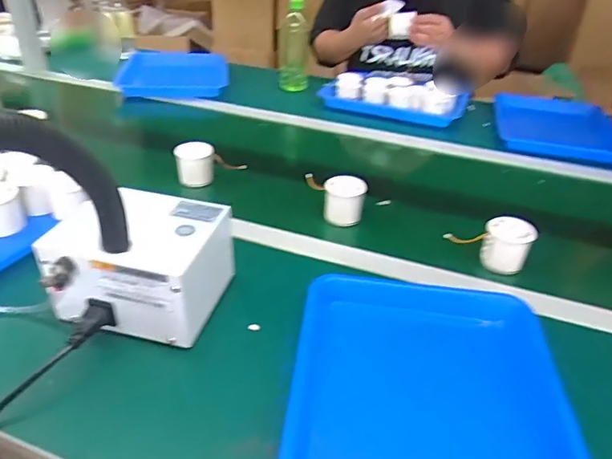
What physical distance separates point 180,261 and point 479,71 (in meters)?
1.22

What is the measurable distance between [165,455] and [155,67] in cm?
102.2

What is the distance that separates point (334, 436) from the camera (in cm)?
45.5

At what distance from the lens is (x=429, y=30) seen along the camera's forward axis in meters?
1.23

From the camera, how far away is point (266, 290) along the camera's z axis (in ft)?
1.94

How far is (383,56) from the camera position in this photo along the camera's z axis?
1374 millimetres

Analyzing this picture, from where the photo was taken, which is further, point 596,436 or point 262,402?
point 596,436

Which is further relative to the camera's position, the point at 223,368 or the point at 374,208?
the point at 374,208

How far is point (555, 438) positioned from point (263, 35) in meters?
2.71

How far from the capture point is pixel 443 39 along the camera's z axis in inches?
49.22

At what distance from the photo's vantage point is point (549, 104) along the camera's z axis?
1134mm

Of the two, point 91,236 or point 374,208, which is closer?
point 91,236

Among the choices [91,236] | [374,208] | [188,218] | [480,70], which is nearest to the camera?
[91,236]

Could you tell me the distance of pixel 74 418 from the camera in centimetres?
50.7

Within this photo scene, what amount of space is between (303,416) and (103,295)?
23.8cm

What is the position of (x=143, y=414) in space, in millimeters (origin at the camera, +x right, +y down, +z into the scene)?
(-172, 197, 518)

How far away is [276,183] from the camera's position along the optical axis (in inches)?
31.09

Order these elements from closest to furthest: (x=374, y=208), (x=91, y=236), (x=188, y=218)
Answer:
(x=91, y=236)
(x=188, y=218)
(x=374, y=208)

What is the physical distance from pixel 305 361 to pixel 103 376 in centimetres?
21.9

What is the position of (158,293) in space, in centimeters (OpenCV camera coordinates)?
(-14.4, 6.2, 47.6)

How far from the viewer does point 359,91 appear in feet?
3.71

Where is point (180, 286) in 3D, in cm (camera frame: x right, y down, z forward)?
(-12.0, 5.4, 46.6)

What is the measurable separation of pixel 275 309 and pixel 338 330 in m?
0.08
